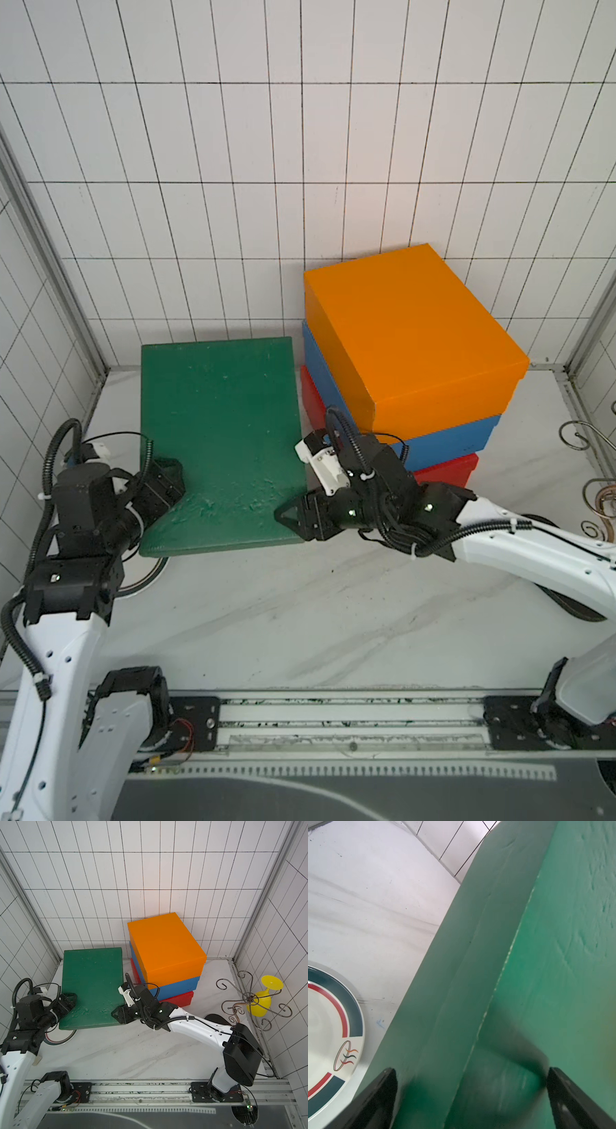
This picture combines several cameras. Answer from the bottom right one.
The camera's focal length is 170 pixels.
1. Tell me if the green box at (x=560, y=955) is further right than the fingers. Reply YES or NO.
YES.
2. How much farther forward along the approach axis is the green box at (x=560, y=955) than the fingertips (centimetres)?
2.8 centimetres.
3. Based on the hand-eye camera, up or down to aim at the green box at (x=560, y=955)?
Up.
